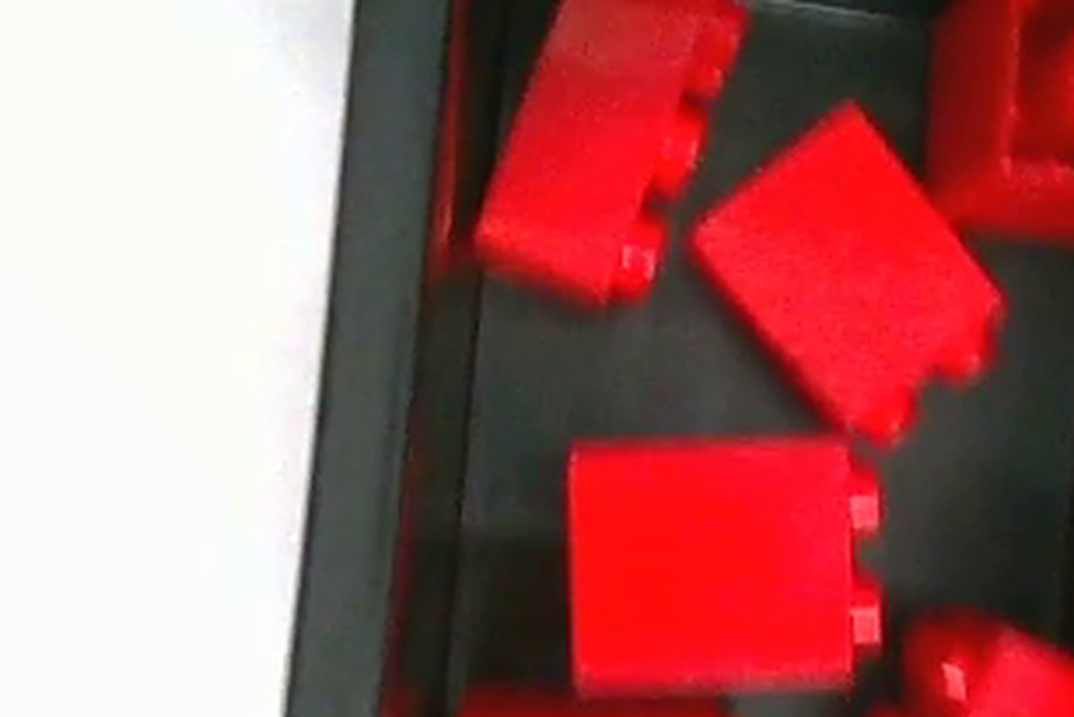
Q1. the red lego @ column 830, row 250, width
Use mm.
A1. The red lego @ column 830, row 250 measures 32 millimetres across.

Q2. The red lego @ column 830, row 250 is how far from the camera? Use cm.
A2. The camera sees the red lego @ column 830, row 250 at a depth of 20.1 centimetres.

